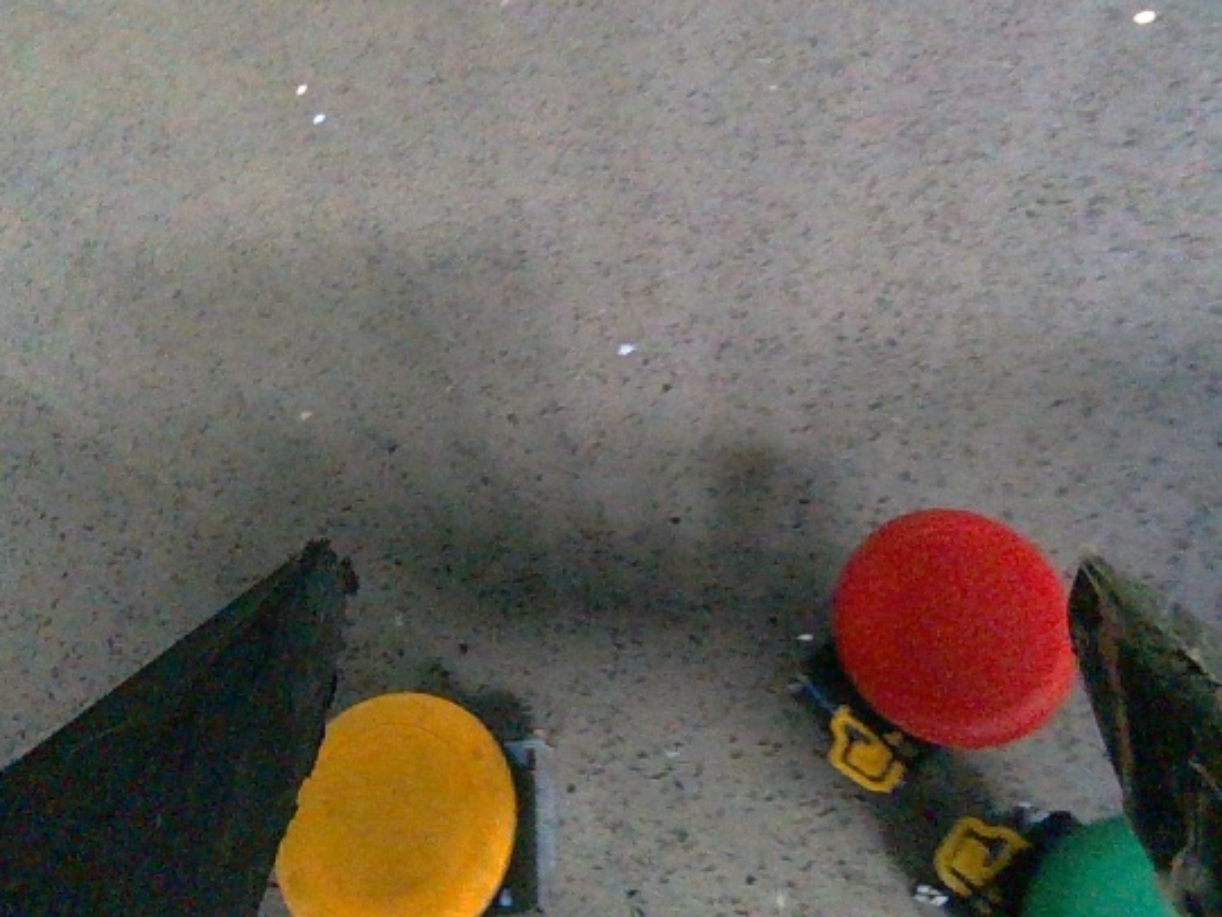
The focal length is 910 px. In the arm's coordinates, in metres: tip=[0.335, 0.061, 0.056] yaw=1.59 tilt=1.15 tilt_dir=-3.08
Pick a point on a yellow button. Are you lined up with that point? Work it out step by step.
Yellow button: at (398, 811)
Where the gripper would land if lowered vertically: (701, 801)
Gap right in the picture ≈ -0.046 m
Gap up in the picture ≈ -0.015 m
Picture right, in the arm's axes = (cos(yaw), sin(yaw)) = (cos(1.59), sin(1.59)) = (-0.019, 1.000)
Picture up, in the arm's axes = (-sin(yaw), cos(yaw)) = (-1.000, -0.019)
Move = gap right * picture right + gap up * picture up = -0.046 * (-0.019, 1.000) + (-0.015) * (-1.000, -0.019) = (0.016, -0.046) m
Target = tip + move = (0.335, 0.061) + (0.016, -0.046) = (0.351, 0.015) m
Length of the move = sqrt(0.016^2 + (-0.046)^2) = 0.049 m
Lined up (within 0.02 m)? 0.049 >= 0.02, so no
